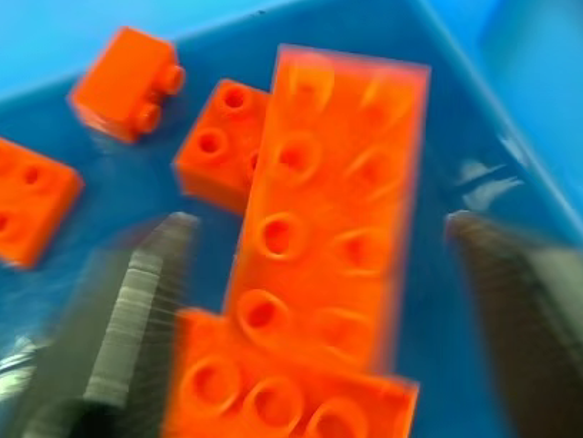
1. Calculate the distance from the spot at pixel <192, 45> to the long brick at <325, 226>. Give it in centimetres. Roughly is fine. Say it as you would aloud.
ten centimetres
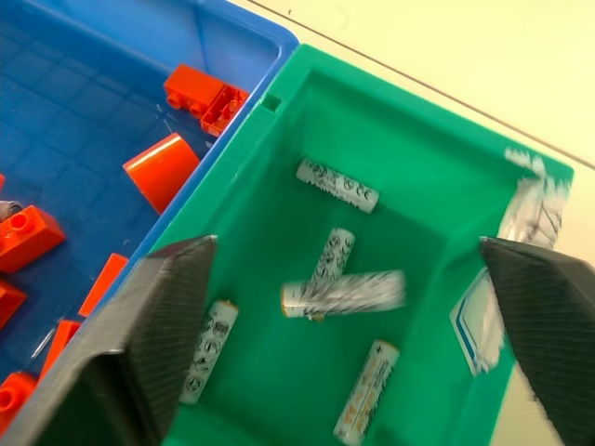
2. Calculate the distance from the green bin at <437, 195> to the spot at pixel <48, 119>. Give it in centimetres. Roughly is fine. Say it as you would aloud.
twenty-three centimetres
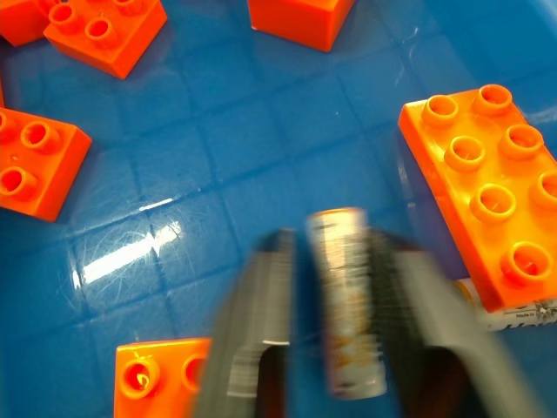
3. Calculate the distance from the spot at pixel <56, 333> to the long orange brick at <488, 191>. Give it in centimetres. Roughly is fine. Say it as you would aloud.
thirteen centimetres
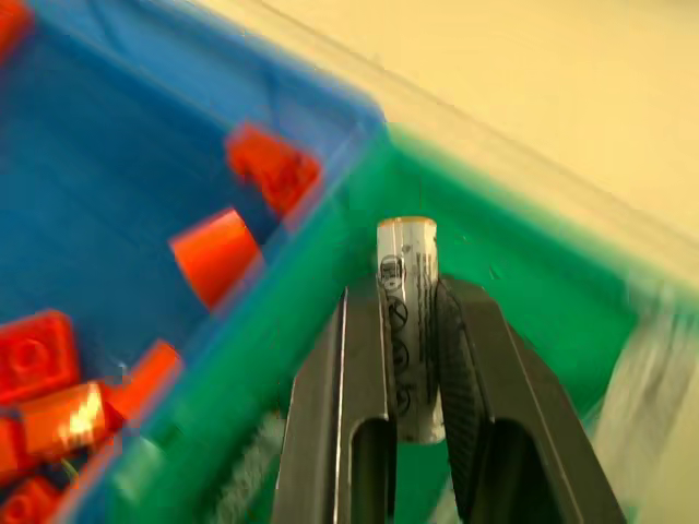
4. Calculate the distance from the spot at pixel <288, 25> to the silvery-white battery at <406, 317>. Give it in centimetres. Roughly is fine. Say it as you would aloud.
twenty-two centimetres
